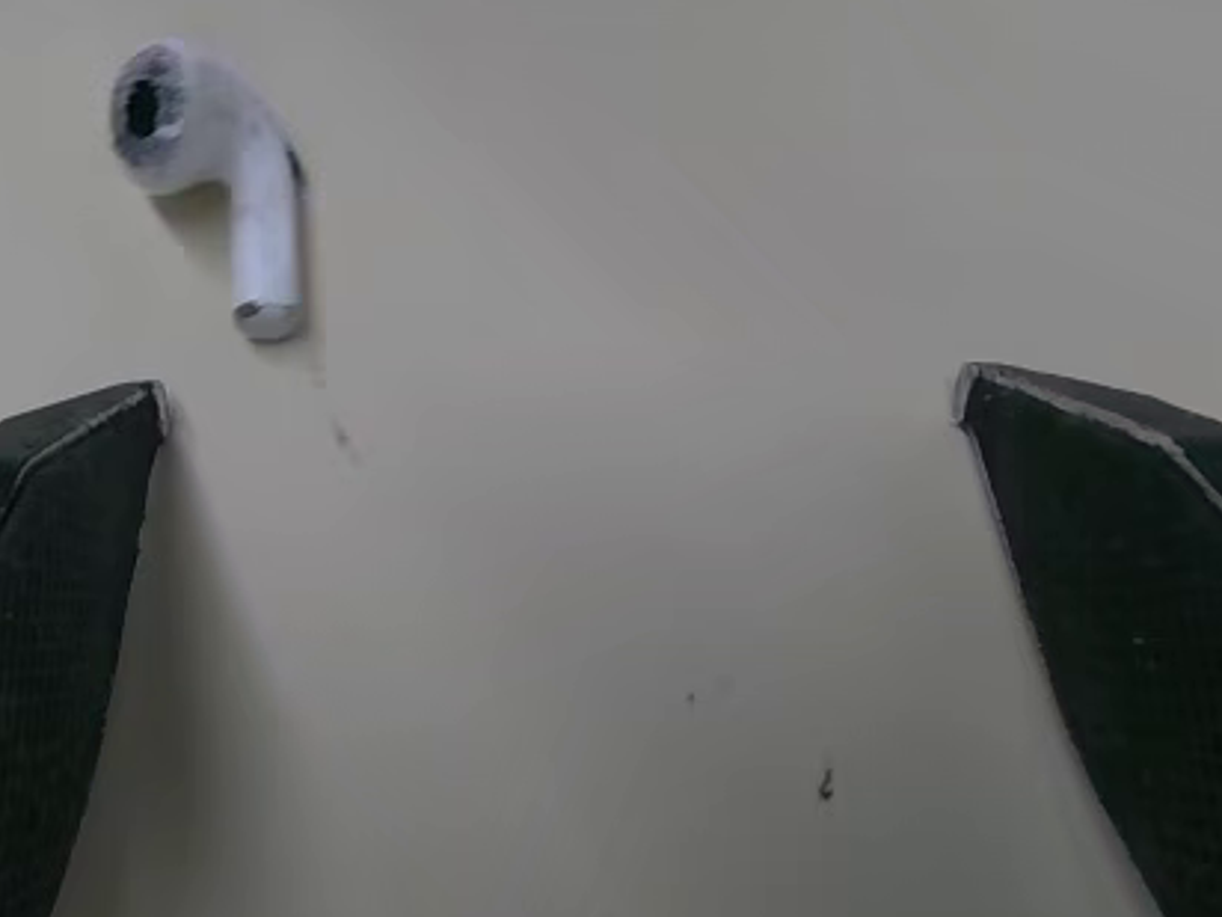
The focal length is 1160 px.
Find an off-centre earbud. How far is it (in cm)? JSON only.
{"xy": [209, 161], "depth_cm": 11.0}
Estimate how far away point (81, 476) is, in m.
0.082
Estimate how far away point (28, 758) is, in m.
0.071
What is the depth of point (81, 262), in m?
0.113
